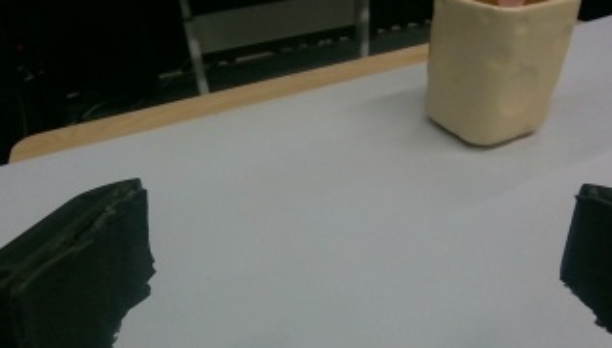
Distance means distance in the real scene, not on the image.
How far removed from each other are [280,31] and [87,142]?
1.481 meters

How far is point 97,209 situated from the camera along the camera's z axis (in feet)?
0.247

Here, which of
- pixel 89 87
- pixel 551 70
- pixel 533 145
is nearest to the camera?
pixel 551 70

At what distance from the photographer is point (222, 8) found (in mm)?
1667

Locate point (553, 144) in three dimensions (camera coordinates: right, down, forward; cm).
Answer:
(20.1, -2.4, 33.5)

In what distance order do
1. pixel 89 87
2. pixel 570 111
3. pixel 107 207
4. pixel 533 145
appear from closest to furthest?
pixel 107 207 → pixel 533 145 → pixel 570 111 → pixel 89 87

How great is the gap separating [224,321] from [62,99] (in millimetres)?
1811

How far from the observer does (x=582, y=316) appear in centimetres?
20.6

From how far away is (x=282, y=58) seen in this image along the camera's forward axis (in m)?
2.053

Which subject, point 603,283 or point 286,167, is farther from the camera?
point 286,167

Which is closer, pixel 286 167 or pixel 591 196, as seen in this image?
pixel 591 196

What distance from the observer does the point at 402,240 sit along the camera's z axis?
0.257m

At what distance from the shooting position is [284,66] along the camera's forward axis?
1.993 m

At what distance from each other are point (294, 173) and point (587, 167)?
220mm

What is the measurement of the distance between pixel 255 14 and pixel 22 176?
59.31 inches

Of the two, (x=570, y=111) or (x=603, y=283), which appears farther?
(x=570, y=111)

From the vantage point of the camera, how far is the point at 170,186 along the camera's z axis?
12.58 inches

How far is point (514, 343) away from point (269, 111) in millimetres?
292

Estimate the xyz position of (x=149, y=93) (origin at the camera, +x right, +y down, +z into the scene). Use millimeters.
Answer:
(-680, -349, 1839)

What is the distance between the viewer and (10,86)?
1.199 m

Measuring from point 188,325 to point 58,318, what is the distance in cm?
16.8

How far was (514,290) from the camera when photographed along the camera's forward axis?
221 mm

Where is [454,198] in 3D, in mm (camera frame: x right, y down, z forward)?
(103, 17, 287)
